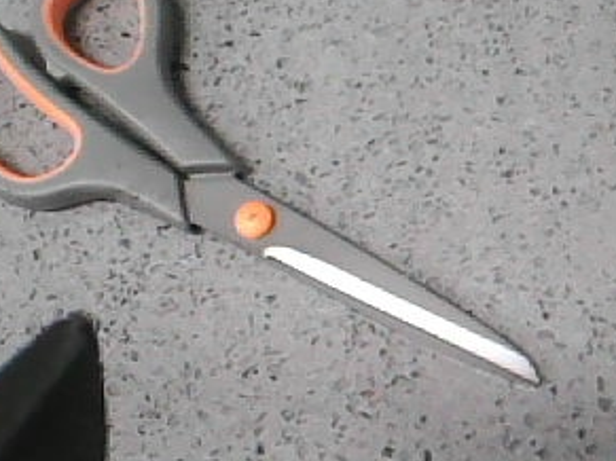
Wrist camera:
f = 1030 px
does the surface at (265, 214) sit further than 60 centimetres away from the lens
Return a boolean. false
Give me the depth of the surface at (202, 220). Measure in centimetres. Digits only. 27.7
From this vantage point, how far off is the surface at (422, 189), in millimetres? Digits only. 272
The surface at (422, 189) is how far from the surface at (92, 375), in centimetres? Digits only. 17.2
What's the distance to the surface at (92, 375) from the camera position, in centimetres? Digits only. 10.9
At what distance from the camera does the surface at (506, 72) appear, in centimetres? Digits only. 28.0
